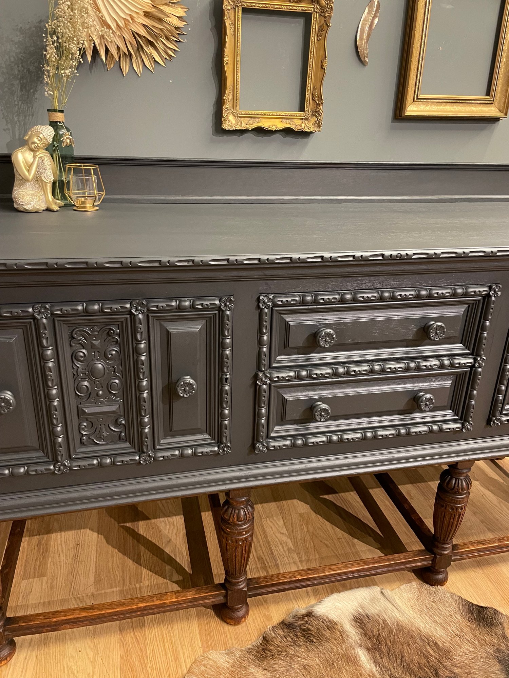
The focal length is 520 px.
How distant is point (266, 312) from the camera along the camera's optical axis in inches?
43.9

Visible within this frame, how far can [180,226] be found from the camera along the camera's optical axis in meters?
1.26

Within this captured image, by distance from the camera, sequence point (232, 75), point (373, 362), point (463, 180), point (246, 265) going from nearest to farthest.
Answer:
point (246, 265) → point (373, 362) → point (232, 75) → point (463, 180)

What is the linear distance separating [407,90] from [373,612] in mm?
1592

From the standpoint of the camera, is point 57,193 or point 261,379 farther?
point 57,193

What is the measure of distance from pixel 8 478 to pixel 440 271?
1.05m

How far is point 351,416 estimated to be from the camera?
4.26ft

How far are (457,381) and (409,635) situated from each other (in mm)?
741

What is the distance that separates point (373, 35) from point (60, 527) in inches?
75.2

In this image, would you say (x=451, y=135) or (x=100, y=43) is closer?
(x=100, y=43)

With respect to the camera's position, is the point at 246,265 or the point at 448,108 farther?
the point at 448,108

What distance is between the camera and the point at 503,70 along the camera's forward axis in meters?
1.71

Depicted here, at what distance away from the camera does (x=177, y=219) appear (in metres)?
1.36

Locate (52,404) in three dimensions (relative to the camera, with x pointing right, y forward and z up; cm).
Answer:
(-41, 107, -13)

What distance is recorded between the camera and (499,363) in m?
1.34

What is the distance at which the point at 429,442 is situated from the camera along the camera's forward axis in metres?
1.40

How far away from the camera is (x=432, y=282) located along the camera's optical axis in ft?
3.95

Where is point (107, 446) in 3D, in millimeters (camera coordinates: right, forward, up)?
(-323, 1148, -237)

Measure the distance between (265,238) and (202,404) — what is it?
400mm

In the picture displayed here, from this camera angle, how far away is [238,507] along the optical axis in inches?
53.2

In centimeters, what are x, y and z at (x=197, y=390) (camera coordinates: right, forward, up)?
(-13, 116, -11)

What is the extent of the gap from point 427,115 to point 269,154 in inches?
21.0

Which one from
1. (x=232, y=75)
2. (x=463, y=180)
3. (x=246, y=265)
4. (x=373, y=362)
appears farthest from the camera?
(x=463, y=180)
